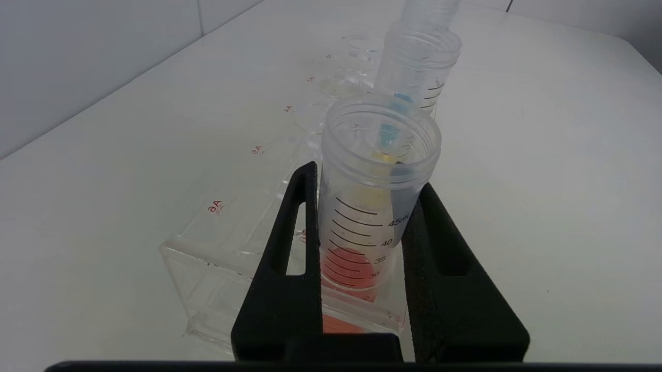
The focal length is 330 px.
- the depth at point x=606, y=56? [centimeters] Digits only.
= 52.5
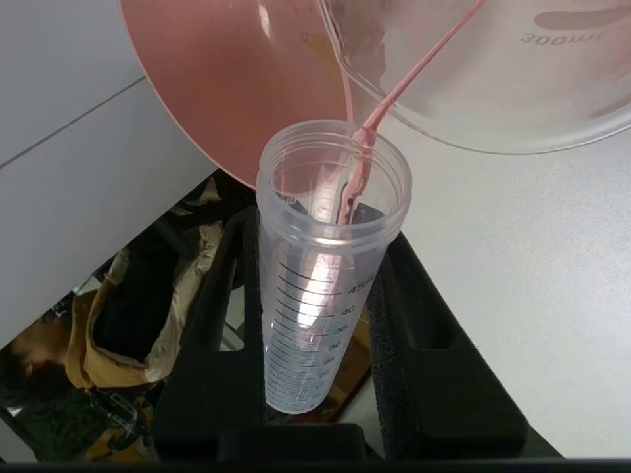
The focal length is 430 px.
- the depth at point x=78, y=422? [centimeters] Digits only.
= 277.0
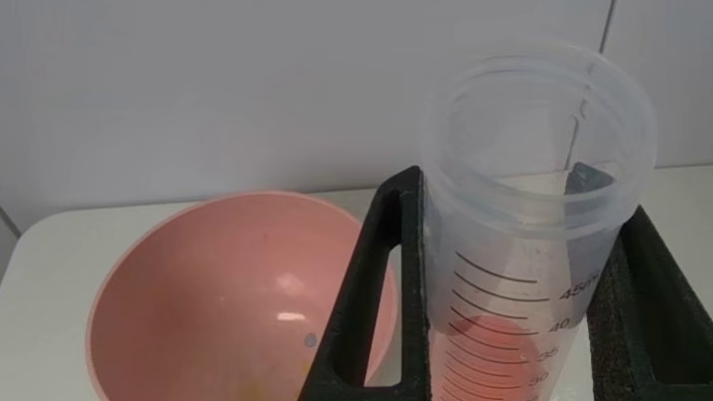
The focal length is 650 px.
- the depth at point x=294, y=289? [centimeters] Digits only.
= 40.0
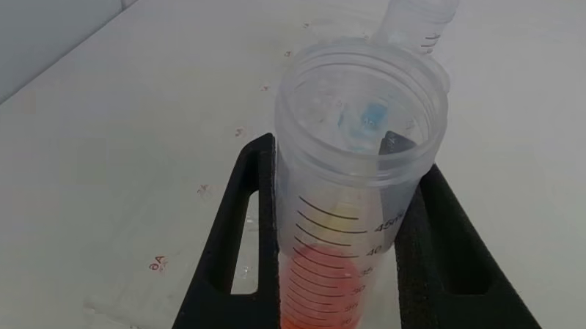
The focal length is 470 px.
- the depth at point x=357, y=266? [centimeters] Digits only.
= 11.5
